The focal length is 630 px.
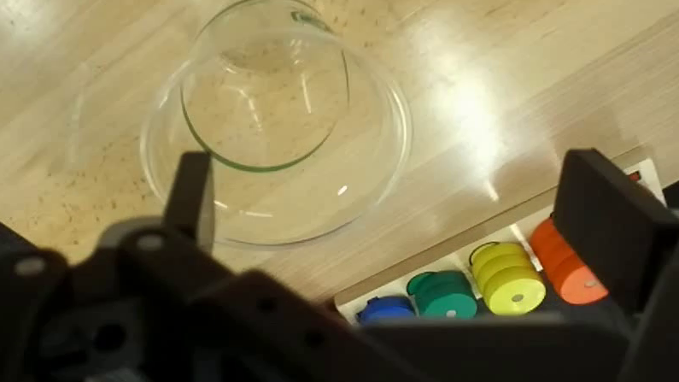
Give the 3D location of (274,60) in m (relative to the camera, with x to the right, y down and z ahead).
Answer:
(-0.033, -0.066, 0.314)

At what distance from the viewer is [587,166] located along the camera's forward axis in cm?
15.2

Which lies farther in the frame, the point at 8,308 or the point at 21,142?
the point at 21,142

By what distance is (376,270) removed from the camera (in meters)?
0.426

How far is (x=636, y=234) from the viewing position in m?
0.135

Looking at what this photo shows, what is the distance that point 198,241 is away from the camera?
0.411 feet

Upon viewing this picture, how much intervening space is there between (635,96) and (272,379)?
0.345 meters

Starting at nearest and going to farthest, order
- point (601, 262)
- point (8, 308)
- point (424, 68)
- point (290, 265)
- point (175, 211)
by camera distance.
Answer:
1. point (8, 308)
2. point (175, 211)
3. point (601, 262)
4. point (424, 68)
5. point (290, 265)

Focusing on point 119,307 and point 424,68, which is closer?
point 119,307

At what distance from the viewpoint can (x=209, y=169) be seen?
0.146 m

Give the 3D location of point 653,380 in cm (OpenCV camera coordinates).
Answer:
(3.6, 2.2, 7.8)

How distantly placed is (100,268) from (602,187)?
0.108 m

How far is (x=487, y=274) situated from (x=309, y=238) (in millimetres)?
113

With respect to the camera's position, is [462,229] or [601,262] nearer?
[601,262]

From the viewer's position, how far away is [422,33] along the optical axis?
0.319 meters

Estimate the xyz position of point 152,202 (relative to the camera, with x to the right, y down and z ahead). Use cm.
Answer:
(-10.9, 0.7, 35.8)

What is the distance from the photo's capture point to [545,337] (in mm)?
97

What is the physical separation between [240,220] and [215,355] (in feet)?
0.943

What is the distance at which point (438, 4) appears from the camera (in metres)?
0.310

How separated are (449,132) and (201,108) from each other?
14.1cm

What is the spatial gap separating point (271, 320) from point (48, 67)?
25.8 centimetres

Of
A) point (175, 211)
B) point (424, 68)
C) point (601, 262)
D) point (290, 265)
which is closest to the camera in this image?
point (175, 211)

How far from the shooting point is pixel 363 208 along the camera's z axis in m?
0.388
